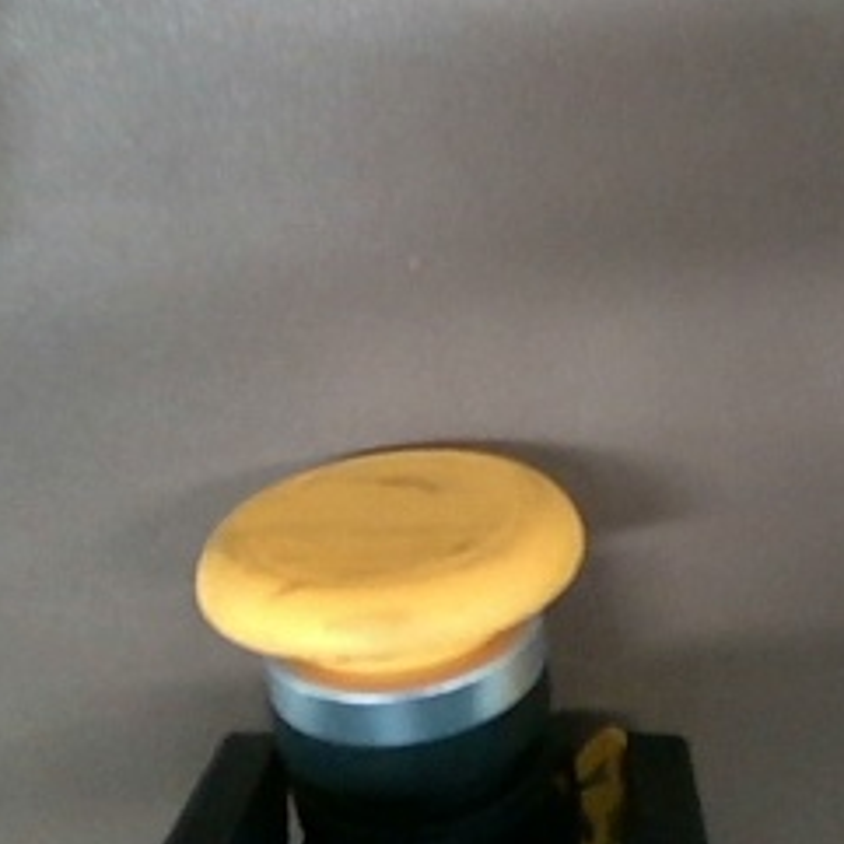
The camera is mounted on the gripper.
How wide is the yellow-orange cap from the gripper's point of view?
38mm
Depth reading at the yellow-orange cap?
132mm
